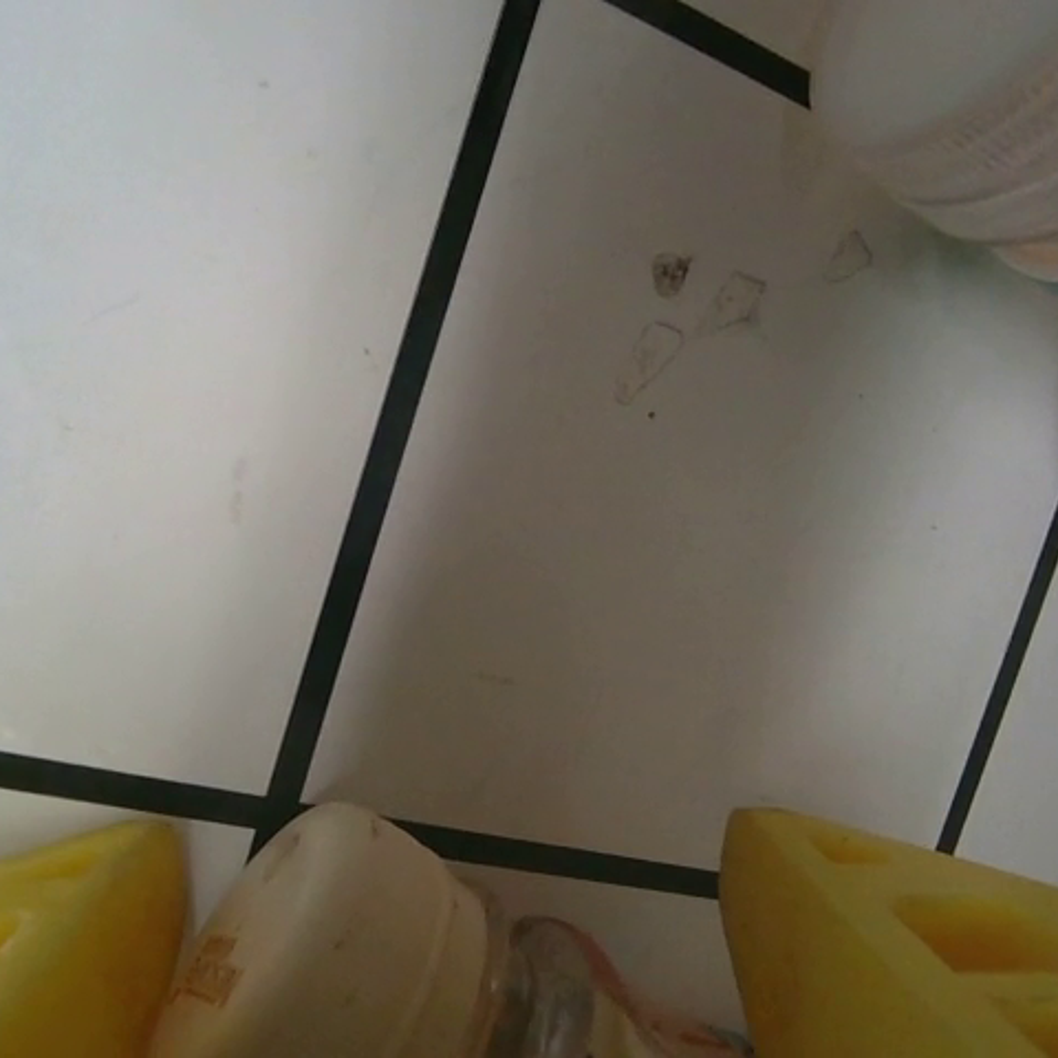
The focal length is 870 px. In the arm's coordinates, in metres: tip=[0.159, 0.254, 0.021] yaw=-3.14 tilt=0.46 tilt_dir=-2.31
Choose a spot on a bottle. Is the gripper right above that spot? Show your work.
Bottle: pixel (986, 111)
Spot straight below the gripper: (448, 859)
Offset right in the picture ~ 0.040 m
Offset up in the picture ~ 0.071 m
Picture right, in the arm's axes = (cos(yaw), sin(yaw)) = (cos(-3.14), sin(-3.14)) = (-1.000, -0.002)
Picture up, in the arm's axes = (-sin(yaw), cos(yaw)) = (0.002, -1.000)
Move = offset right * picture right + offset up * picture up = 0.040 * (-1.000, -0.002) + 0.071 * (0.002, -1.000) = (-0.040, -0.071) m
Goal = tip + move = (0.159, 0.254) + (-0.040, -0.071) = (0.119, 0.183) m
Distance to move = sqrt((-0.040)**2 + (-0.071)**2) = 0.081 m
Lined up (within 0.02 m)? 0.081 >= 0.02, so no
